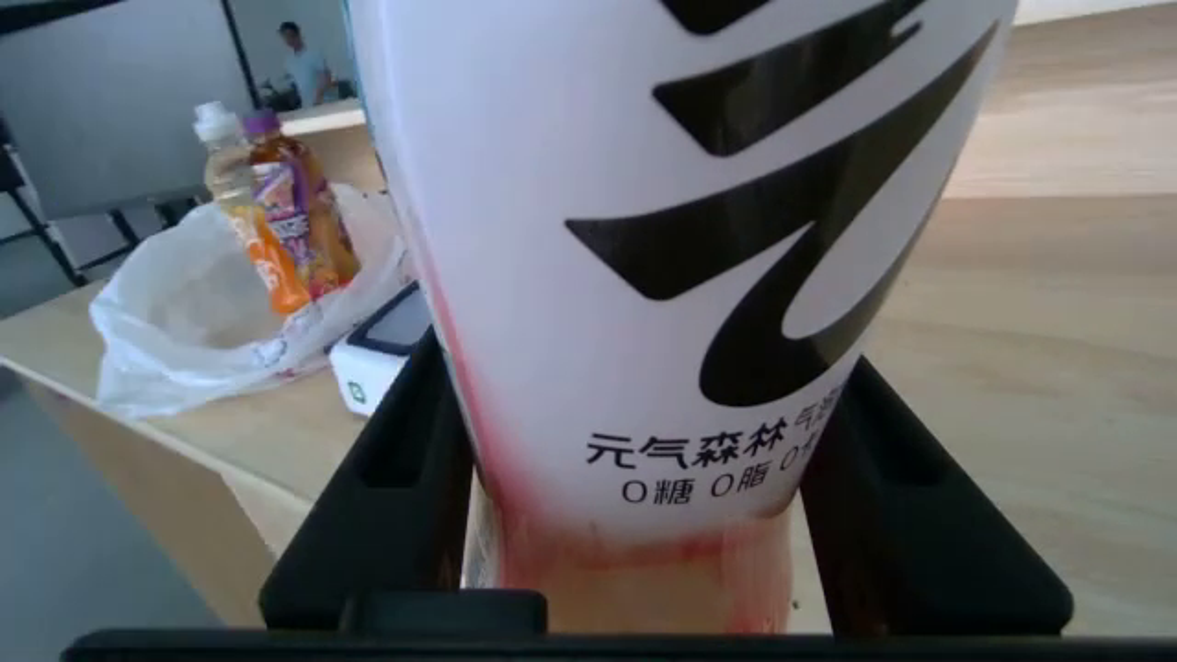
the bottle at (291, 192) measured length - 16.8cm
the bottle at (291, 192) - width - 6.1cm
